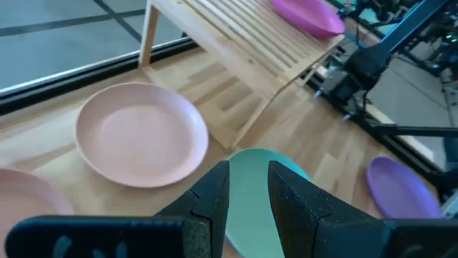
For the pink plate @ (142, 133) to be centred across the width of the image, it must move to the right.
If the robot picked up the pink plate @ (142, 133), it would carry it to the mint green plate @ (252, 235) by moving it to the right in the frame.
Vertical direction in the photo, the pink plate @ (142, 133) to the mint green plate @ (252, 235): down.
